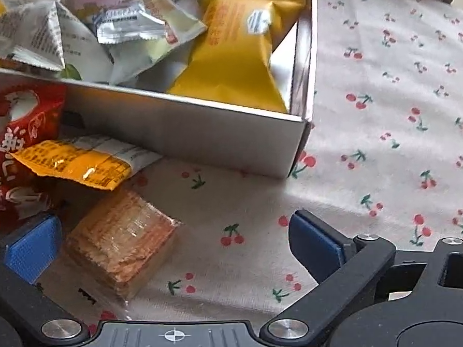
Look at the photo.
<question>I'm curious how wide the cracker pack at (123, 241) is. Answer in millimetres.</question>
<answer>I'd estimate 37 millimetres.</answer>
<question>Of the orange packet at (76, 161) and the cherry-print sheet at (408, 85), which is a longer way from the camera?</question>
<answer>That's the cherry-print sheet.</answer>
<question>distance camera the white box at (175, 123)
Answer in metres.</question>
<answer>0.179 metres.</answer>
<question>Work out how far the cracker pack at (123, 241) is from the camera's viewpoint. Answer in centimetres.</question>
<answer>That's 15.4 centimetres.</answer>
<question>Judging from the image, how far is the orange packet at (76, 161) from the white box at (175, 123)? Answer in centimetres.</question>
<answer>About 4.8 centimetres, straight-line.</answer>
